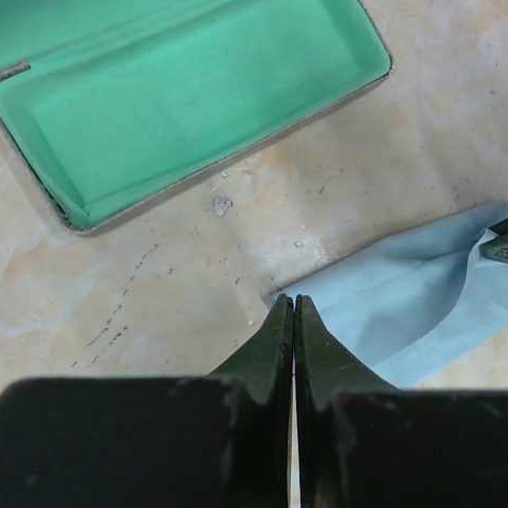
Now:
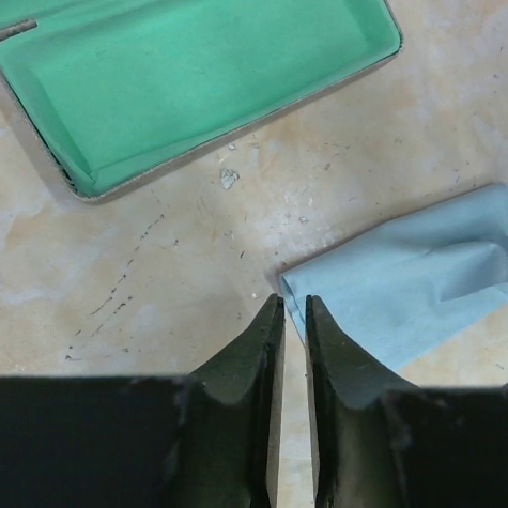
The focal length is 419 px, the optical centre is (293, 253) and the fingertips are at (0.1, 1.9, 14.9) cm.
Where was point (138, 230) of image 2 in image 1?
[133, 260]
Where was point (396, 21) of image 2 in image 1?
[385, 44]
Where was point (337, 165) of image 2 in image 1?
[332, 188]
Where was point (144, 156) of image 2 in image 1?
[137, 188]
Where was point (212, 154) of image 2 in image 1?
[205, 182]
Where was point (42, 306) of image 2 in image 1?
[38, 338]
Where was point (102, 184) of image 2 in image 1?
[95, 217]
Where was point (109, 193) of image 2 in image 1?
[101, 225]
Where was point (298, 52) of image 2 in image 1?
[289, 79]
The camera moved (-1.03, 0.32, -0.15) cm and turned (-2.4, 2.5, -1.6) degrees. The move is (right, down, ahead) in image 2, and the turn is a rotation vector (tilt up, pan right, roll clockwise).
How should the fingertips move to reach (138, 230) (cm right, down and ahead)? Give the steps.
Match in image 1: (133, 260)
Lens distortion: small
Corrected for the turn = (133, 260) rotated by (2.4, -2.5, 1.6) degrees = (112, 238)
Parallax in x = 112 - 138 = -26 px
Pixels from centre = 112 - 293 = -181 px
Depth = (focal length * move right - pixels from centre * move ahead) / parallax = (419 * (-1.03) - (-181) * (-0.15)) / (-26) = (-431.57 - 27.15) / (-26) = -458.72 / (-26) = 17.6 cm
Right of the camera = (x - centre x) * depth / focal length = (138 - 293) * 17.6 / 419 = -6.5 cm
Down from the camera = (y - centre y) * depth / focal length = (230 - 253) * 17.6 / 419 = -1.0 cm
Offset = (right, down, depth) - fingertips = (-6.5, -1.0, 17.6) - (0.1, 1.9, 14.9) = (-6.6, -2.9, 2.7) cm
Between the fingers? no
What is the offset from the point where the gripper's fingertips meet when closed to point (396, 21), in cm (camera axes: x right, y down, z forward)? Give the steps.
Match in image 1: (385, 44)
Lens distortion: small
Corrected for the turn = (385, 44) rotated by (2.4, -2.5, 1.6) degrees = (374, 26)
Parallax in x = 374 - 396 = -22 px
Pixels from centre = 374 - 293 = 81 px
Depth = (focal length * move right - pixels from centre * move ahead) / parallax = (419 * (-1.03) - 81 * (-0.15)) / (-22) = (-431.57 - (-12.15)) / (-22) = -419.42 / (-22) = 19.1 cm
Right of the camera ≈ 4.8 cm
Down from the camera ≈ -10.7 cm
Offset = (right, down, depth) - fingertips = (4.8, -10.7, 19.1) - (0.1, 1.9, 14.9) = (4.7, -12.6, 4.2) cm
Between the fingers? no
